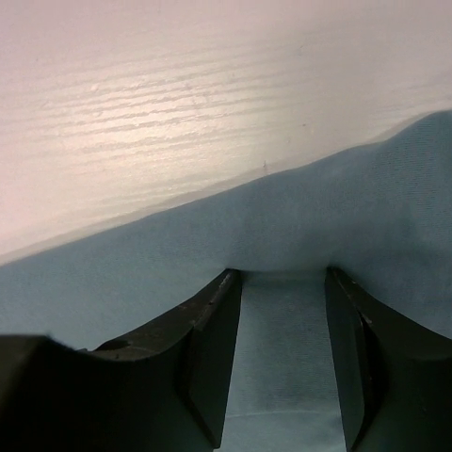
Question: Which side of the fingers is the shirt @ [408, 207] on, and how far over? Give it in cm.
Answer: 4.8 right

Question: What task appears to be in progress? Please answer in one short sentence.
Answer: The gripper appears to be handling a piece of cloth, possibly to fold or straighten it.

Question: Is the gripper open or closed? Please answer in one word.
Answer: Open

Question: How far in front of the end effector tip, along its axis, is the shirt @ [408, 207]? Give it in cm. Leave out the unit.
Answer: 1.6

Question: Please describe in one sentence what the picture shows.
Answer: The picture shows two dark gripper fingers positioned over a blue-grey piece of fabric lying on a pale, wood-grained surface.

